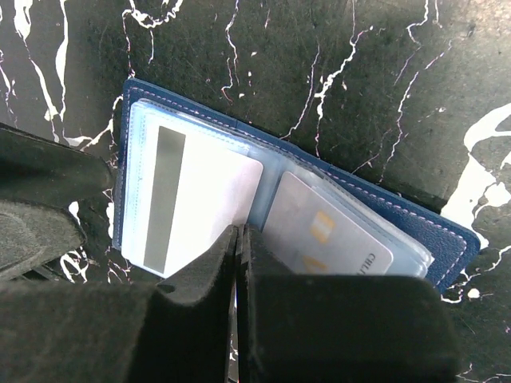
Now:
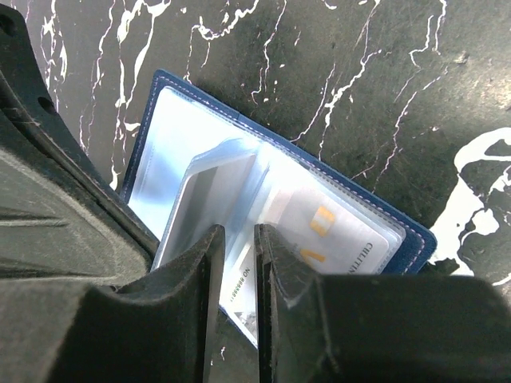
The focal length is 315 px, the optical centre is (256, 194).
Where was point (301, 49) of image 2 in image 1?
[274, 31]
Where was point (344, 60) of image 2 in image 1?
[329, 41]
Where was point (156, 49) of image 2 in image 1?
[80, 44]
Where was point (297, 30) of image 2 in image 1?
[265, 9]
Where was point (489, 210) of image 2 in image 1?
[501, 183]
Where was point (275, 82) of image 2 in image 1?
[249, 74]
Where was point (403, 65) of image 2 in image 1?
[400, 42]
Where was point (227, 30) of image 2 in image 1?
[172, 14]
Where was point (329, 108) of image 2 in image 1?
[320, 99]
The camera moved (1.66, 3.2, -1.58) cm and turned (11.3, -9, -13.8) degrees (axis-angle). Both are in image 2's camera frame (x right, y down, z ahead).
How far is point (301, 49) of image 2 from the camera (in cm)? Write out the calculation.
Same point in image 1: (274, 31)
Lens distortion: small
Corrected for the turn = (274, 31) rotated by (-11.3, 9, 13.8) degrees = (351, 113)
Parallax in y = 113 - 49 = 64 px
Pixels from centre = 113 - 194 = -81 px
Depth = (focal length × move down - pixels from centre × move ahead) / parallax = (315 × 3.2 - (-81) × (-1.58)) / 64 = (1008 - 127.98) / 64 = 880.02 / 64 = 13.8 cm
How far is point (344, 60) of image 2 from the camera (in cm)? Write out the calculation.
Same point in image 1: (329, 41)
Lens distortion: small
Corrected for the turn = (329, 41) rotated by (-11.3, 9, 13.8) degrees = (404, 132)
Parallax in y = 132 - 60 = 72 px
Pixels from centre = 132 - 194 = -62 px
Depth = (focal length × move down - pixels from centre × move ahead) / parallax = (315 × 3.2 - (-62) × (-1.58)) / 72 = (1008 - 97.96) / 72 = 910.04 / 72 = 12.6 cm
